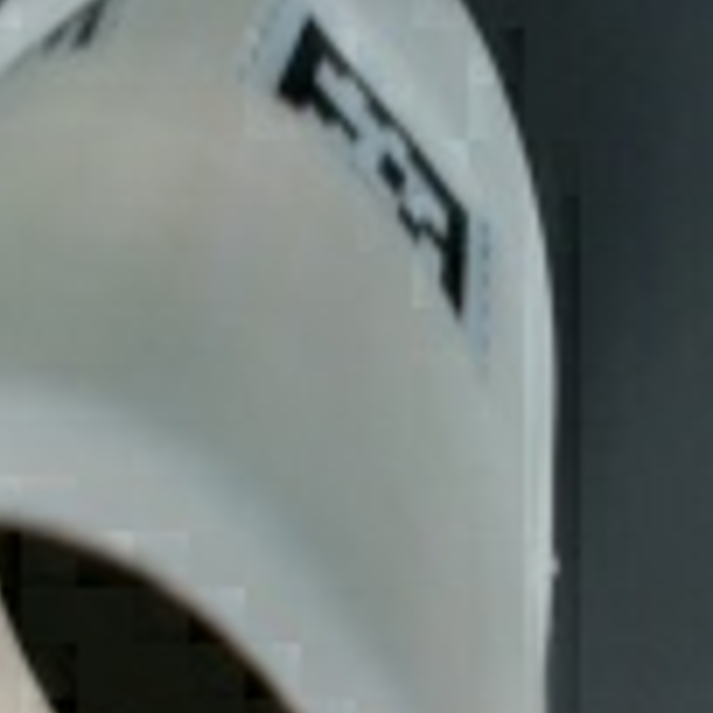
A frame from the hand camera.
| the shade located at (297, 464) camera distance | 6.2 centimeters |
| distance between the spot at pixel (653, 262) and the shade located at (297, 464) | 10.6 centimeters |
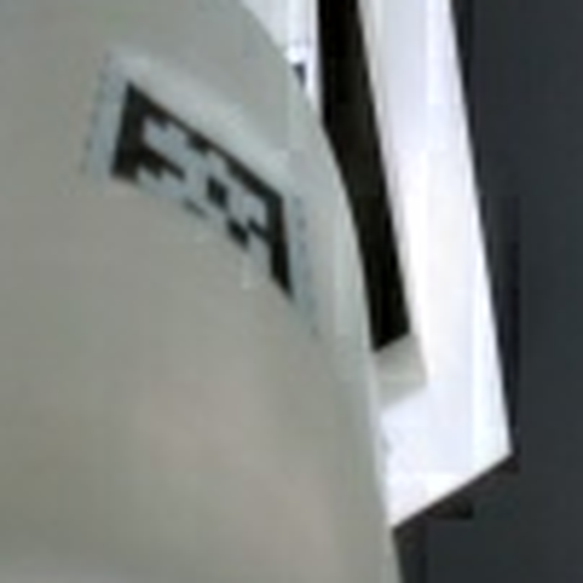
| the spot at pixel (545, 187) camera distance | 27.9 centimeters |
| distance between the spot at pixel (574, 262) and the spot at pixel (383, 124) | 7.6 centimeters |
